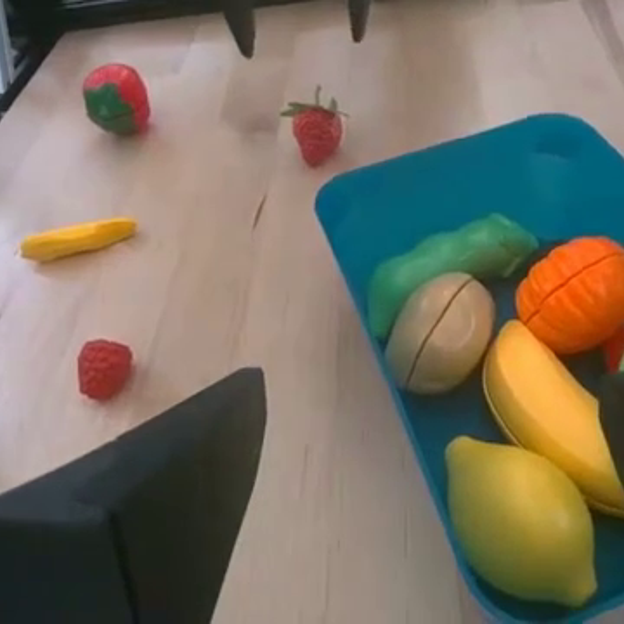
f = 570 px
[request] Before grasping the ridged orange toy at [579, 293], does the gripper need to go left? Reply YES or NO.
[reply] NO.
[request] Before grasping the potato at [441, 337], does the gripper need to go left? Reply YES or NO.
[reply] NO.
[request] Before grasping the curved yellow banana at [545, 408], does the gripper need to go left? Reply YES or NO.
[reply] NO.
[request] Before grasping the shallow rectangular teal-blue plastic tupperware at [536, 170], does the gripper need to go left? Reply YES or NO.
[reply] NO.
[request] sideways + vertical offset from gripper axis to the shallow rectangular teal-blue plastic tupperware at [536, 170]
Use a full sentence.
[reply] The alignment correction needed for the shallow rectangular teal-blue plastic tupperware at [536, 170] in gripper coordinates is 6.1 cm to the right and 2.3 cm up.
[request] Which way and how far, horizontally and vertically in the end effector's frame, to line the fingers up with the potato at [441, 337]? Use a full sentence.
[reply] The alignment correction needed for the potato at [441, 337] in the gripper's own frame is 1.1 cm to the right and 3.3 cm down.
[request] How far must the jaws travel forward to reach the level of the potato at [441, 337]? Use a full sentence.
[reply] Along the gripper's pointing direction, the potato at [441, 337] lies ahead of the fingertips by 11.0 cm.
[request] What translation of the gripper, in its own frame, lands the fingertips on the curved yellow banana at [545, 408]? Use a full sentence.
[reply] The fingertips will meet the curved yellow banana at [545, 408] after a gripper-frame move of 4.8 cm to the right, 5.2 cm down and 8.7 cm forward.
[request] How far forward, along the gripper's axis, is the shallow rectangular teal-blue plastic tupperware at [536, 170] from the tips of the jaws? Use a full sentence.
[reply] Counting only the direction the gripper points, the shallow rectangular teal-blue plastic tupperware at [536, 170] is ahead of the jaw tips by 18.1 cm.
